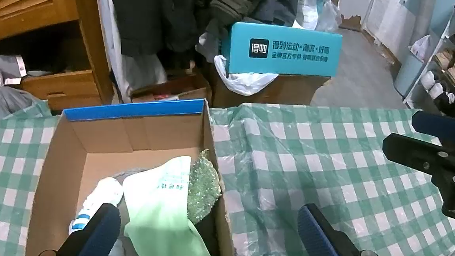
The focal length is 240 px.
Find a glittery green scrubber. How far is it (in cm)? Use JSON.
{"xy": [205, 188], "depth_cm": 27.6}
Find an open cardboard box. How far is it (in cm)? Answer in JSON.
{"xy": [138, 145], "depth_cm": 40.5}
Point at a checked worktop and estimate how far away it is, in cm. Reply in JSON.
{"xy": [308, 157], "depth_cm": 42.3}
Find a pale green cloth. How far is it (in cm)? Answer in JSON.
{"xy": [166, 228], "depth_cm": 27.6}
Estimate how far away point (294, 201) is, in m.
0.366
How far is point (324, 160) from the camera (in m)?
0.423
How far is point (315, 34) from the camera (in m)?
0.582
